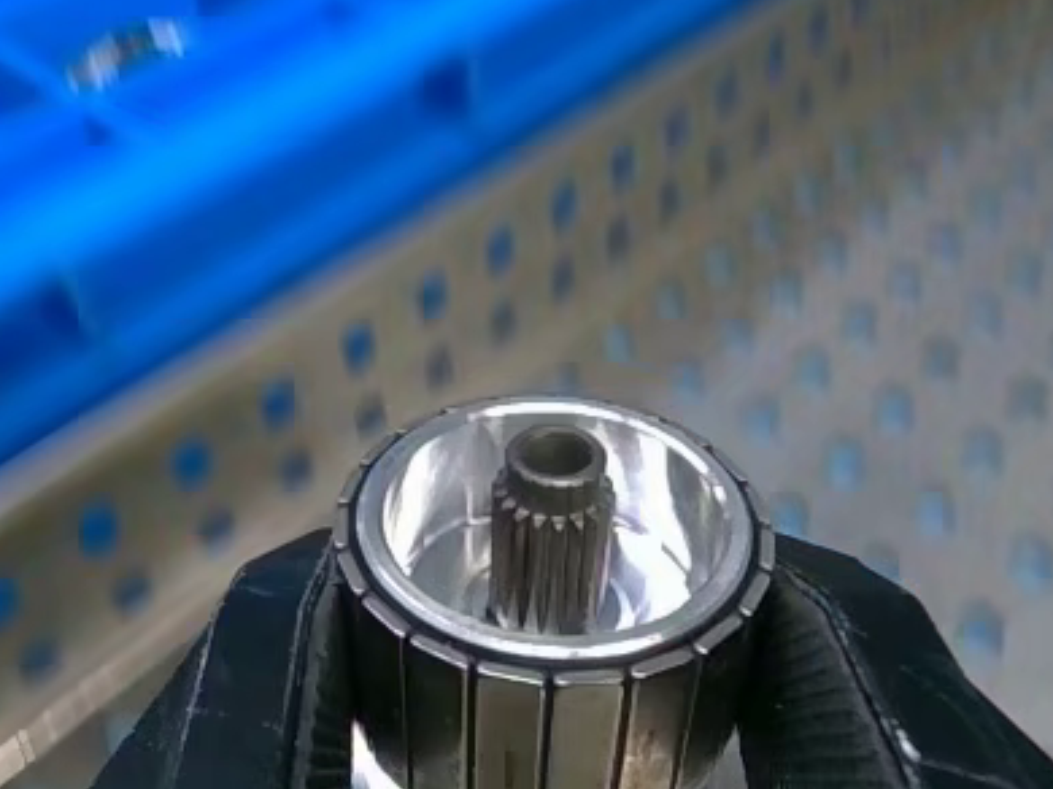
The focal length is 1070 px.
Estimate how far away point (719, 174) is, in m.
0.21
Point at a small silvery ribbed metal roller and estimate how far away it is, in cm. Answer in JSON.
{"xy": [560, 557], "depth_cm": 8.4}
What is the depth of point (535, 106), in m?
0.17
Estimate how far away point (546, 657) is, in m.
0.07
